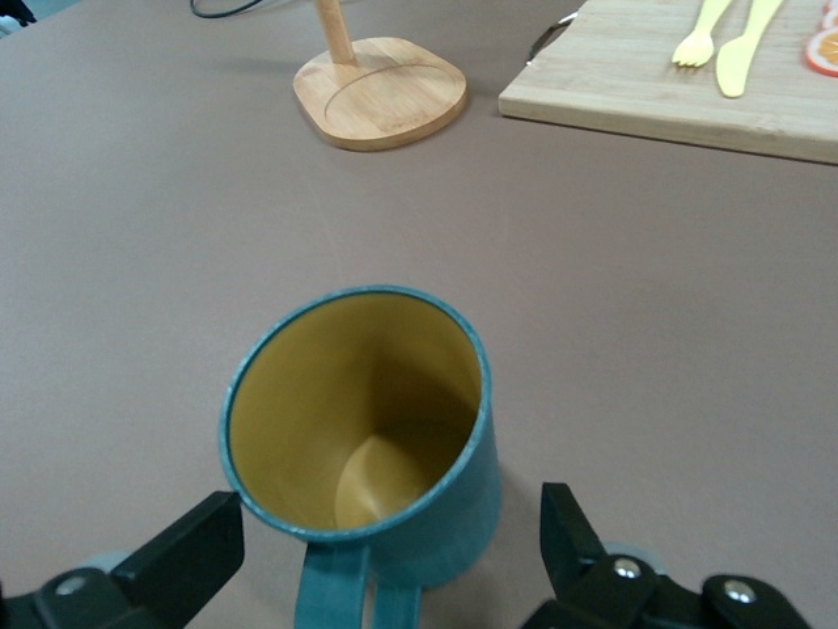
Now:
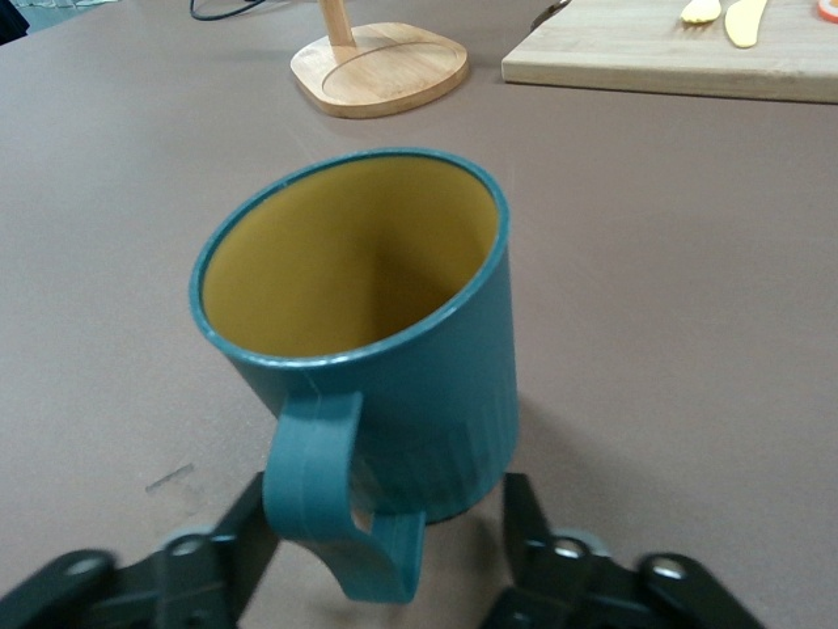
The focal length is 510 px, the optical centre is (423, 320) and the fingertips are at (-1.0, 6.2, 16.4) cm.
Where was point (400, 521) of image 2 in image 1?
[399, 594]
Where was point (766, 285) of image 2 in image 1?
[735, 362]
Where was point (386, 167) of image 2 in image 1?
[383, 299]
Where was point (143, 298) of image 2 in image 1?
[164, 347]
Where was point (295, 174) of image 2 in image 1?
[300, 310]
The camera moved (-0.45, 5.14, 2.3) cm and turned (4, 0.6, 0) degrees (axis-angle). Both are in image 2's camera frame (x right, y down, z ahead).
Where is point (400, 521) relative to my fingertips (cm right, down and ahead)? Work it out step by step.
Same point in image 1: (399, 594)
Lens distortion: small
With the camera's turn undone = (399, 594) rotated by (-4, -0.6, 0) degrees = (393, 642)
Parallax in y = 642 - 521 = 121 px
Pixels from centre = 642 - 320 = 322 px
Depth = (focal length × move down - pixels from centre × move ahead) / parallax = (510 × 5.14 - 322 × 2.3) / 121 = (2621.4 - 740.6) / 121 = 1880.8 / 121 = 15.5 cm
Right of the camera = (x - centre x) × depth / focal length = (400 - 423) × 15.5 / 510 = -0.7 cm
Down from the camera = (y - centre y) × depth / focal length = (521 - 320) × 15.5 / 510 = 6.1 cm
Offset = (right, down, depth) - fingertips = (-0.7, 6.1, 15.5) - (-1.0, 6.2, 16.4) = (0.3, -0.1, -0.9) cm
Is that point where the fingertips would close? yes
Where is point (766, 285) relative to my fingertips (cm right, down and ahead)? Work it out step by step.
Same point in image 1: (735, 362)
Lens distortion: small
With the camera's turn undone = (735, 362) rotated by (-4, -0.6, 0) degrees = (730, 398)
Parallax in y = 398 - 285 = 113 px
Pixels from centre = 398 - 320 = 78 px
Depth = (focal length × move down - pixels from centre × move ahead) / parallax = (510 × 5.14 - 78 × 2.3) / 113 = (2621.4 - 179.4) / 113 = 2442 / 113 = 21.6 cm
Right of the camera ≈ 14.7 cm
Down from the camera ≈ -1.5 cm
Offset = (right, down, depth) - fingertips = (14.7, -1.5, 21.6) - (-1.0, 6.2, 16.4) = (15.7, -7.7, 5.2) cm
Is that point where the fingertips would close? no
